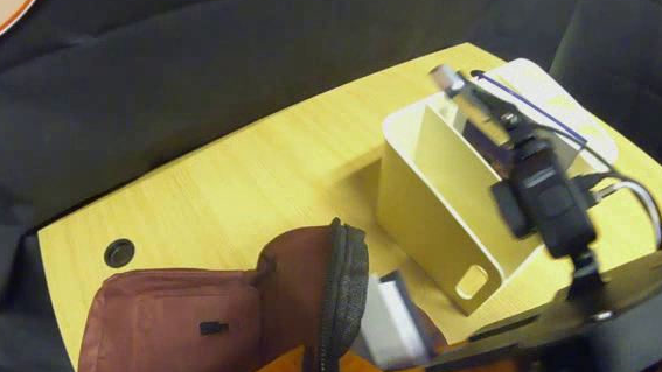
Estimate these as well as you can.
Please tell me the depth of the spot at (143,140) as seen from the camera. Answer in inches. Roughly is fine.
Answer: Roughly 21 inches
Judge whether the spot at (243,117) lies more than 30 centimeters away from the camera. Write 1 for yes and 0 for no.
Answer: 1
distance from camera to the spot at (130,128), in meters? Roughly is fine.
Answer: Roughly 0.49 meters
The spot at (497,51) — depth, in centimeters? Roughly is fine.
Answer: Roughly 96 centimeters
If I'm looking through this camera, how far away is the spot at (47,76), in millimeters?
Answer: Roughly 336 millimeters
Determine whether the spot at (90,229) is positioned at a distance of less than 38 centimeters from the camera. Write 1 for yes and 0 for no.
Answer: 0
